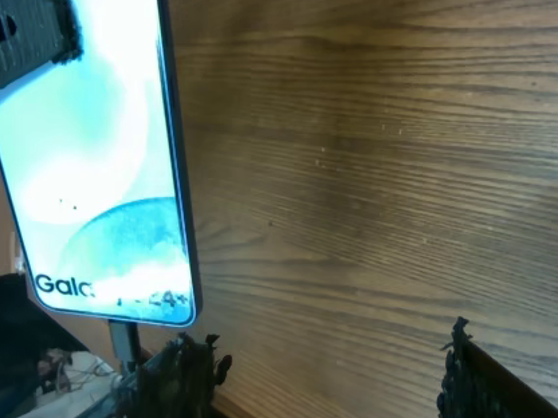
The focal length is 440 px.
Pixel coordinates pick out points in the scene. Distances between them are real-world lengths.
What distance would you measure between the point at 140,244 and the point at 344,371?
218mm

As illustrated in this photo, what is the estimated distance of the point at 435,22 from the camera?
0.785 ft

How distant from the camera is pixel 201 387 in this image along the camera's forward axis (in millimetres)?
90

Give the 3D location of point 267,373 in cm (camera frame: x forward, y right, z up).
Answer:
(39.6, -0.9, -14.7)

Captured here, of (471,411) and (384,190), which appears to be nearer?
(471,411)

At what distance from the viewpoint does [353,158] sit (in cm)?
29.5

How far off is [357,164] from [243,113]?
0.401ft

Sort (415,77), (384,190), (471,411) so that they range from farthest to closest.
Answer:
(384,190)
(415,77)
(471,411)

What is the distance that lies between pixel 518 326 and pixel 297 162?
0.616 feet

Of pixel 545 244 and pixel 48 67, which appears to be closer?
pixel 48 67

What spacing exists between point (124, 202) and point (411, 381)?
0.224m

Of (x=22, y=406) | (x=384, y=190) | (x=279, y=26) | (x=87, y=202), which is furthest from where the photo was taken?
(x=22, y=406)

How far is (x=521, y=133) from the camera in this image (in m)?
0.215

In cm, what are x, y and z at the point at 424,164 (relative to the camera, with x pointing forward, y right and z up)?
(25.8, 8.9, 2.8)

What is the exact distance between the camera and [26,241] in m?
0.189

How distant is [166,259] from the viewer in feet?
0.566

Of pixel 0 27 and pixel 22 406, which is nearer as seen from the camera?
pixel 0 27

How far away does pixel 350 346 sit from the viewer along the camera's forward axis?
1.057 ft

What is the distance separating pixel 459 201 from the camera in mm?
245

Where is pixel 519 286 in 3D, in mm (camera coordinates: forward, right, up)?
(227, 134, -43)

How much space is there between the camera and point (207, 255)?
437 millimetres

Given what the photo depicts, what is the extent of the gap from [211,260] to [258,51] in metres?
0.201

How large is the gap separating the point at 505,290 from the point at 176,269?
0.587ft
